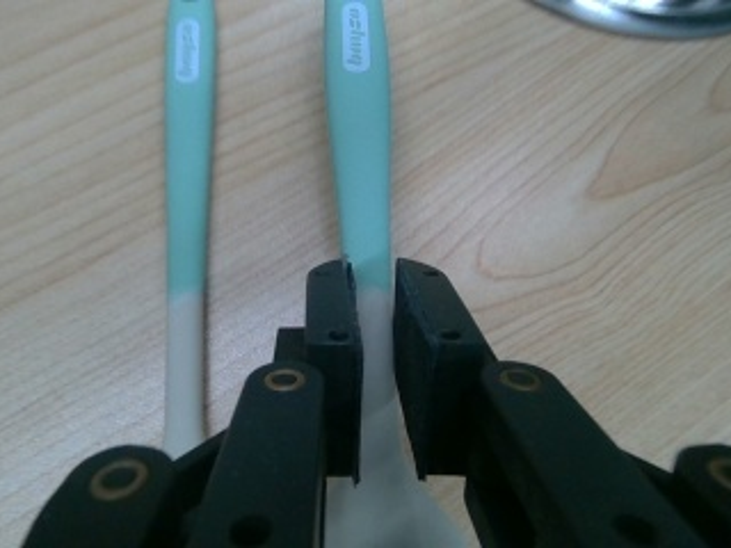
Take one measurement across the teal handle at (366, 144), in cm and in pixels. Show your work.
Actual size ≈ 1.3 cm
Opposite edges: (332, 144), (389, 144)
Apparent size = 389 - 332 = 57 px
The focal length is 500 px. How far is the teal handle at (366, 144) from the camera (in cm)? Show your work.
Distance from the camera = focal length · actual size / apparent size = 500 · 1.3 / 57 = 11.4 cm
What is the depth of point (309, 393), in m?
0.069
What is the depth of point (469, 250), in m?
0.135
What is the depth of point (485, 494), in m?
0.070
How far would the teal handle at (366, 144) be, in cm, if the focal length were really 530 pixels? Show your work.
Distance from the camera = focal length · actual size / apparent size = 530 · 1.3 / 57 = 12.1 cm
